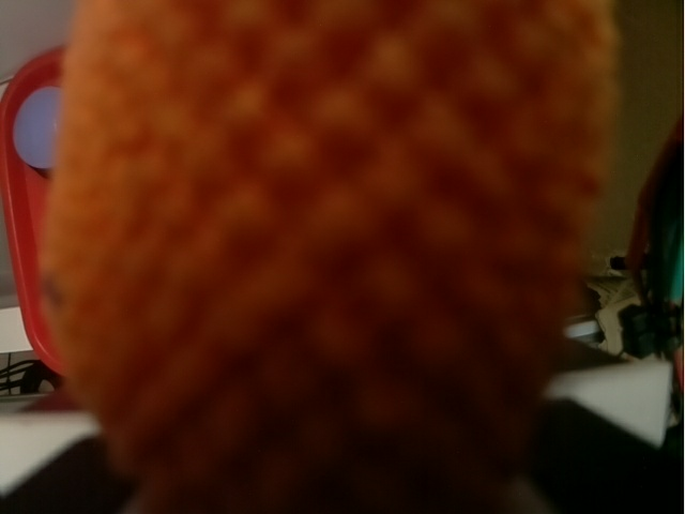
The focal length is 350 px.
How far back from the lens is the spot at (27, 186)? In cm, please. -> 29.4 centimeters
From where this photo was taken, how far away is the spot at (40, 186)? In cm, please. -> 29.8 centimeters
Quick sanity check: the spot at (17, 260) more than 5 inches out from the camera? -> yes
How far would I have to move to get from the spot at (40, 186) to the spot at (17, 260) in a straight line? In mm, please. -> 69 millimeters
